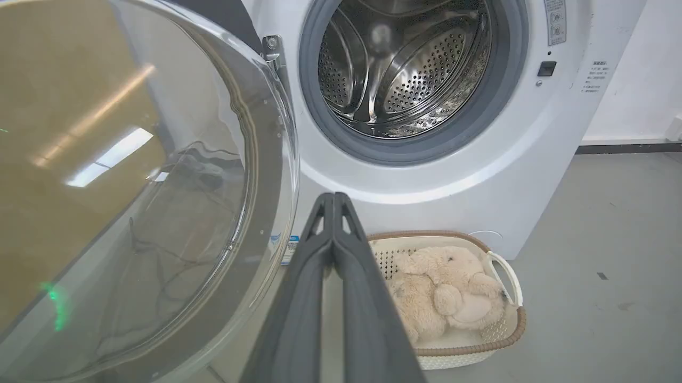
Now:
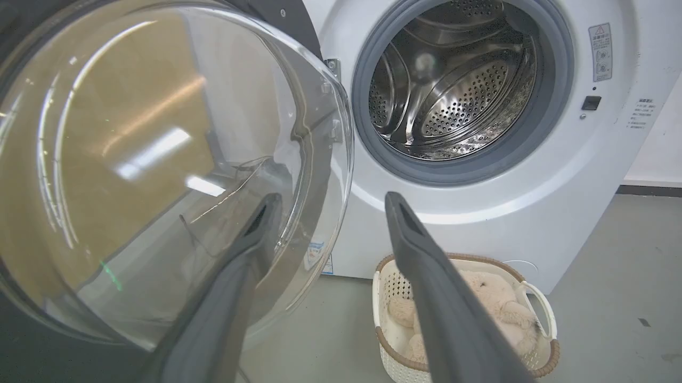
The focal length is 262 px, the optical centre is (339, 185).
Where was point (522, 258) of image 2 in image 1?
[487, 229]
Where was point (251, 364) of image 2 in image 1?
[227, 365]
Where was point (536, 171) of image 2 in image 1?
[496, 142]
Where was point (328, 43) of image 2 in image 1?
[266, 18]
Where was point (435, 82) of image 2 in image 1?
[393, 55]
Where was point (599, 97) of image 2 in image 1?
[554, 62]
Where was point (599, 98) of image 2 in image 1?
[554, 63]
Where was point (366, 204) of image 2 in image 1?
[325, 188]
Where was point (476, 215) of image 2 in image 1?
[440, 191]
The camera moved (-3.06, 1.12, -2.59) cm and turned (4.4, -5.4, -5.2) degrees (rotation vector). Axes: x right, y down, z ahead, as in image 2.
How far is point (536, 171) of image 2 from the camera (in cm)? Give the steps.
In image 1: (496, 142)
Lens distortion: small
Without the rotation = (496, 142) rotated by (-4.4, 5.4, 5.2) degrees = (533, 177)
Shift in y = 177 - 171 = 6 px, too small to triangulate
Estimated depth ≈ 46.5 cm
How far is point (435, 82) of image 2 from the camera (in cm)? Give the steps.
In image 1: (393, 55)
Lens distortion: small
Without the rotation = (393, 55) rotated by (-4.4, 5.4, 5.2) degrees = (428, 83)
Shift in x = 428 - 435 = -7 px, too small to triangulate
Estimated depth ≈ 76.0 cm
